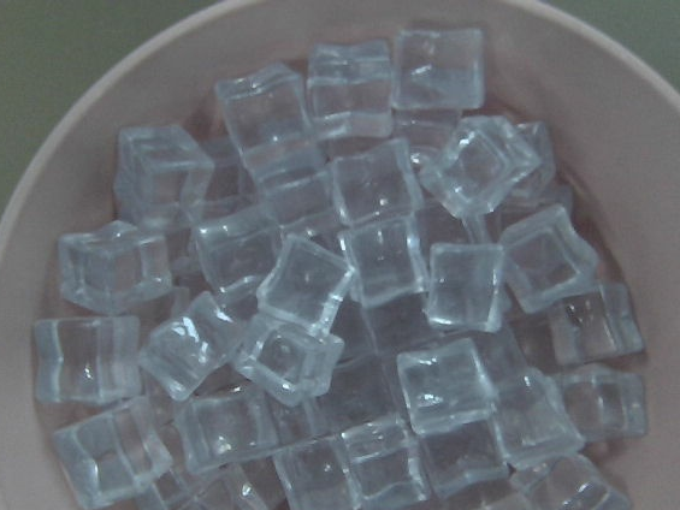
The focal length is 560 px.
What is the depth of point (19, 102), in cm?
24.3
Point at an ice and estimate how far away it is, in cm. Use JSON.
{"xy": [114, 267], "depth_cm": 15.7}
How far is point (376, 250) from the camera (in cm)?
16.7
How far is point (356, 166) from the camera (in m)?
0.168
